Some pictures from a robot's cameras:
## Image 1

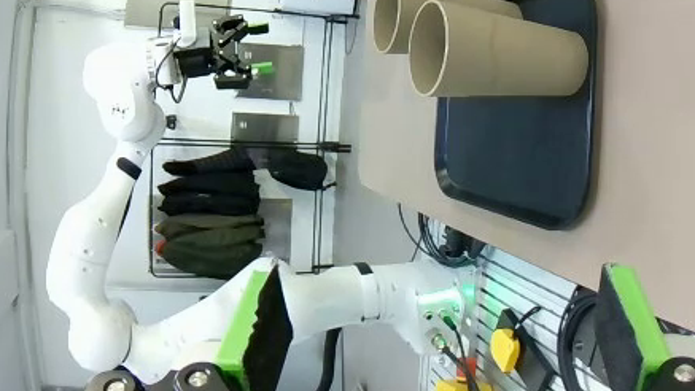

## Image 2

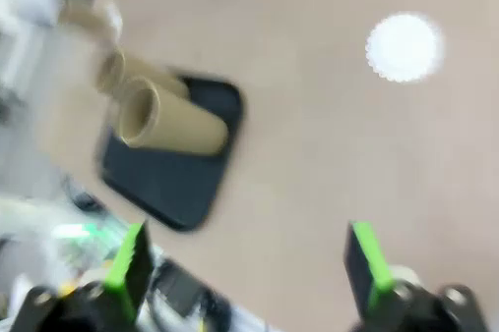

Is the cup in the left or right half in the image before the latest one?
right

